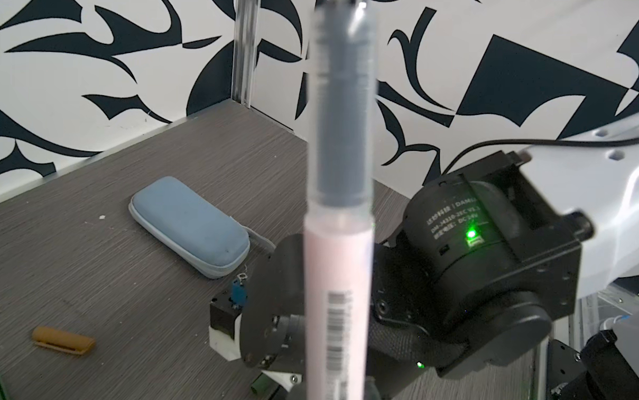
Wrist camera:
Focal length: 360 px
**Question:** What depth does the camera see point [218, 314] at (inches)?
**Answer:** 11 in

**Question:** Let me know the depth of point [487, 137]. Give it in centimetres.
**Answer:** 63 cm

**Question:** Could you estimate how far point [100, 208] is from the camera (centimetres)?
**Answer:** 51 cm

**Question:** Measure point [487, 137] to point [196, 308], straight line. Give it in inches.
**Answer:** 22 in

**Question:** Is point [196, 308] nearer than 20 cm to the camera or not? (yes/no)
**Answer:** No

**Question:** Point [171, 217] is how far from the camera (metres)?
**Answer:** 0.48 m

